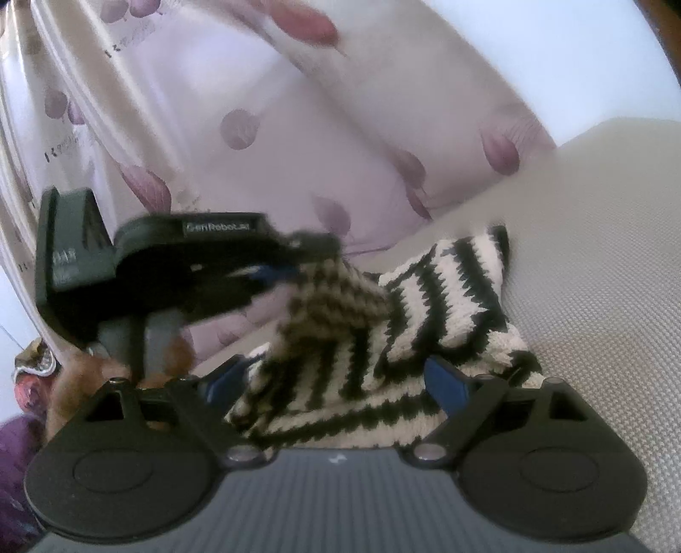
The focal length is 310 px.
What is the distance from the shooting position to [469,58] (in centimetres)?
36.2

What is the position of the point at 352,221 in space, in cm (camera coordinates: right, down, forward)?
(2.8, -10.4, 52.1)

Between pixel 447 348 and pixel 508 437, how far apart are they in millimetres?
122

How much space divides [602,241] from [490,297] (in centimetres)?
10.6

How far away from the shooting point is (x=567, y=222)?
221 millimetres

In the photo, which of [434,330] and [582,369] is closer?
[582,369]

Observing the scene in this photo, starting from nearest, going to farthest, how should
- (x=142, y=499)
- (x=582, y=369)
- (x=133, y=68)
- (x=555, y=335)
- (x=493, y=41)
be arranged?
(x=142, y=499) < (x=582, y=369) < (x=555, y=335) < (x=493, y=41) < (x=133, y=68)

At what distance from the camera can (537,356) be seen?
14.4cm

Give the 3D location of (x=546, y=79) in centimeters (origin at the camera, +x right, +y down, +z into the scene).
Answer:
(35.1, -34.2, 35.5)

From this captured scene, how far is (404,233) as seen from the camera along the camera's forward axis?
0.51 meters

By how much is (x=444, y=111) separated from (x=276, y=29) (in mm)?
275

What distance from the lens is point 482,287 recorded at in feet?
0.66

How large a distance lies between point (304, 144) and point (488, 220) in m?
0.31

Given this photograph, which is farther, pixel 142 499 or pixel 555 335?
pixel 555 335

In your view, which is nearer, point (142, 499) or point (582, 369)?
point (142, 499)

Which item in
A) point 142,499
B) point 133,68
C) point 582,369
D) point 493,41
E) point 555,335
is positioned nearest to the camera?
point 142,499

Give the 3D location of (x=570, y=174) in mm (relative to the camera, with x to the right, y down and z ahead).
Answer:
(280, -131, 284)

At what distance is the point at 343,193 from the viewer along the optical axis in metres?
0.50

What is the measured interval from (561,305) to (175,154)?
1.966 ft

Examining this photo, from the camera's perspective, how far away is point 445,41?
35.7cm

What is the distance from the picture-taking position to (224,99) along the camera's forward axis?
45.8 cm

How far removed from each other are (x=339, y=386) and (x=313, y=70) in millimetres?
415

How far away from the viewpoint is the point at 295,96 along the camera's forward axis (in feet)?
1.45
